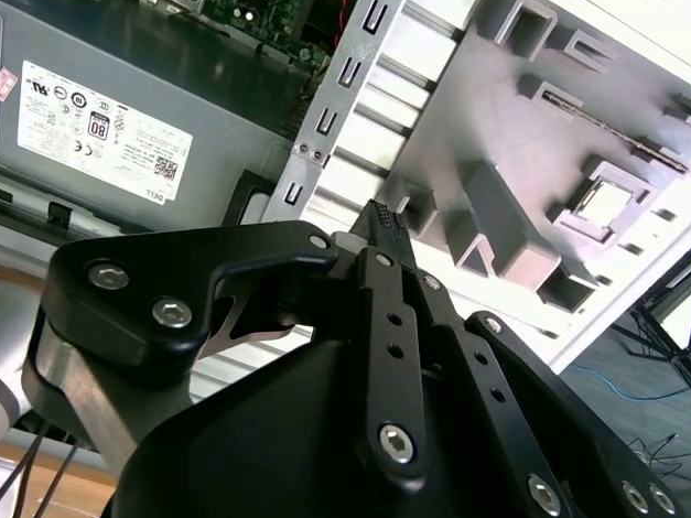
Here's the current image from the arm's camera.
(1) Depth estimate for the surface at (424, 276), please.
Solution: Close to 12.9cm.
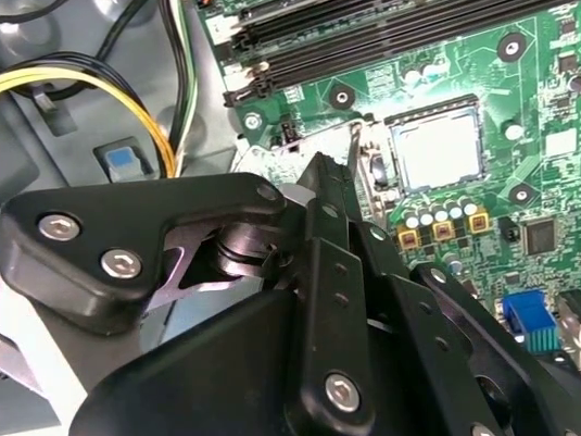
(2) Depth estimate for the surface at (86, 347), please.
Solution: Close to 6.9cm.
